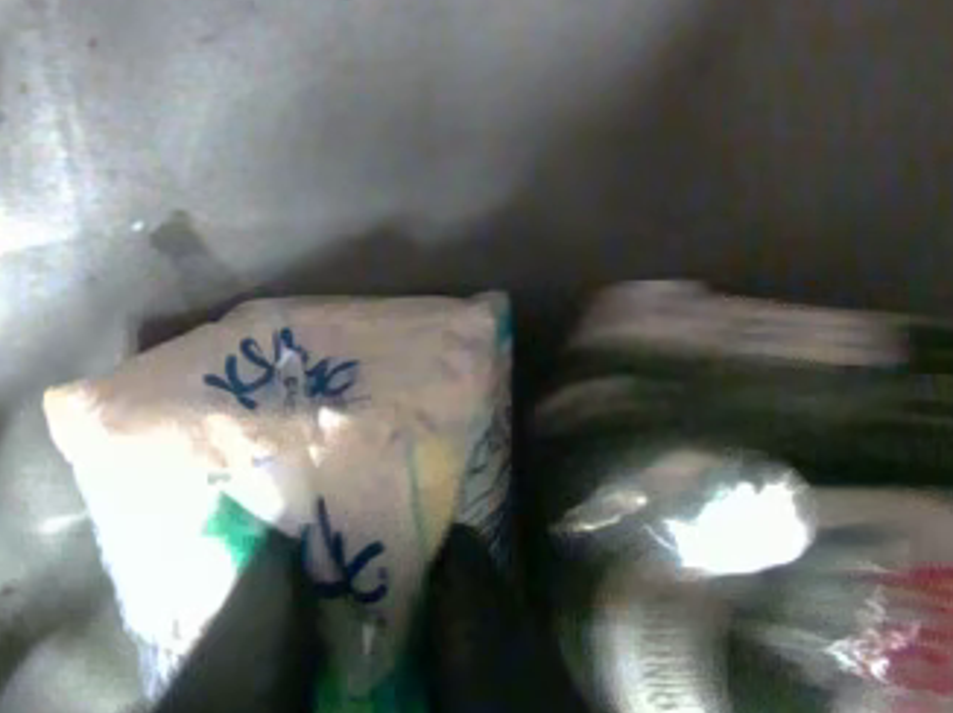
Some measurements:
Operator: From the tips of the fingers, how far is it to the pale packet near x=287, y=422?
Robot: Looks like 21 millimetres.
